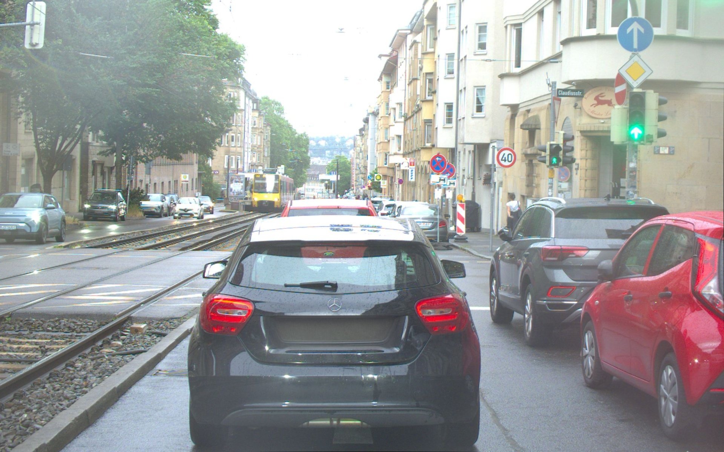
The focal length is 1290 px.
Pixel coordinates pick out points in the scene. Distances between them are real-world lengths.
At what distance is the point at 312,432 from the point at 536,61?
39959 mm

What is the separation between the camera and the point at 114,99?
54466 millimetres

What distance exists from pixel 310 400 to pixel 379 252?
0.94 metres

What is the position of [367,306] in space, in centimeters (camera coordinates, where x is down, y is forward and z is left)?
(48, 731, -5)

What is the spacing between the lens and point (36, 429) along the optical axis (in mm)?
8337

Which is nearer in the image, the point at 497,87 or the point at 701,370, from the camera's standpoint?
the point at 701,370

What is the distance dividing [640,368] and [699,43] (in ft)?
82.5

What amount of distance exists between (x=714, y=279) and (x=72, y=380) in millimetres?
5831

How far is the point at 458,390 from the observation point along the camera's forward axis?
24.0 feet

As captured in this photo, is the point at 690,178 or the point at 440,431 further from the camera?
the point at 690,178

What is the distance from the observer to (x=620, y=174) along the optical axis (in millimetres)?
34682

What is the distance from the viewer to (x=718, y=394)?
783 cm

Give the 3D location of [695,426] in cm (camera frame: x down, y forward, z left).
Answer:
(125, 792, -206)

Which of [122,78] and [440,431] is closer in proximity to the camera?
[440,431]

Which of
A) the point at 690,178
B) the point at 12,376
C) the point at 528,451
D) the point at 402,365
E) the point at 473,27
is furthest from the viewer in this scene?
the point at 473,27

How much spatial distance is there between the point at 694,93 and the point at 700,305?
26213 mm

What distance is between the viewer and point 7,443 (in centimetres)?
788

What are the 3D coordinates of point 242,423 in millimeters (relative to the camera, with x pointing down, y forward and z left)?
(1130, 7278, 659)

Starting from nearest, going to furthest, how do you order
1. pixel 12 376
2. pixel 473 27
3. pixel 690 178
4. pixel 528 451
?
pixel 528 451 < pixel 12 376 < pixel 690 178 < pixel 473 27

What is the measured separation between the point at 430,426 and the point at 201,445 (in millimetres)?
1293

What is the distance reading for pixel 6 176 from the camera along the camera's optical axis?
204ft

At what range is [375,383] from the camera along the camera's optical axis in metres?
7.32

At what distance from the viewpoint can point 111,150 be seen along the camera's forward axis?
79.4 metres
